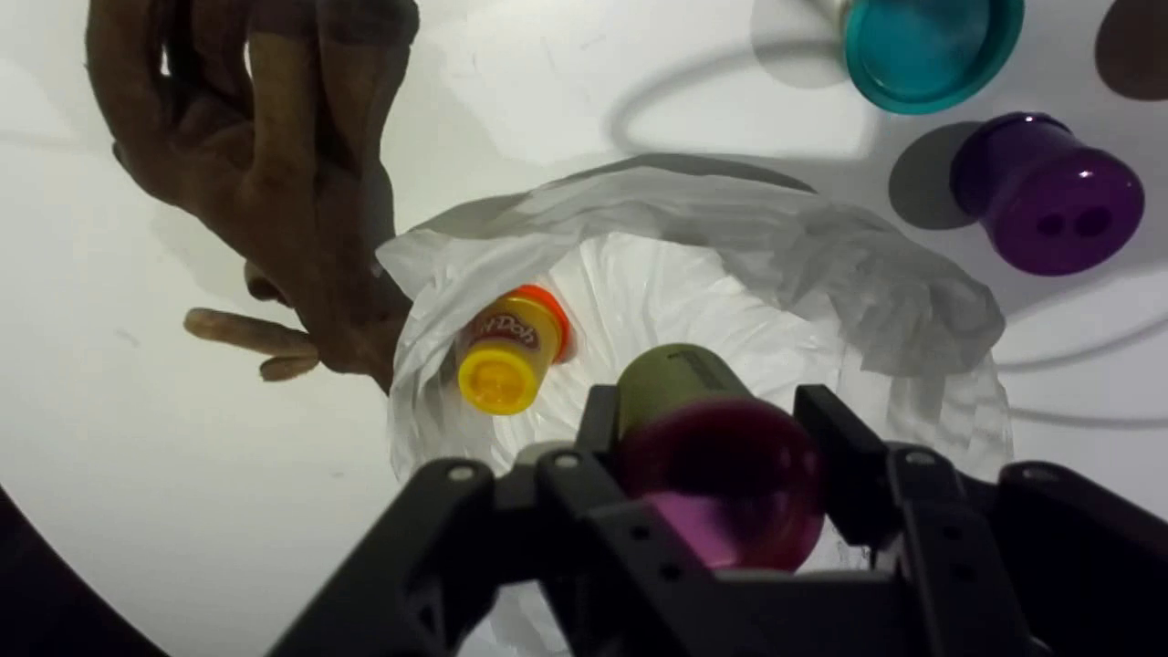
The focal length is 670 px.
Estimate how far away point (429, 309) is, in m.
0.276
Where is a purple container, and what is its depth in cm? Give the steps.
Position in the image: (1048, 190)
Endpoints: (962, 147), (1121, 247)
Size in the image = sqrt((1121 - 962)**2 + (247 - 147)**2) = 188 px
Real size ~ 6.8 cm
Depth = focal length * real size / size in the image = 670 * 6.8 / 188 = 24.2 cm
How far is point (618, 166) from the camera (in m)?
0.305
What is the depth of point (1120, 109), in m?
0.261
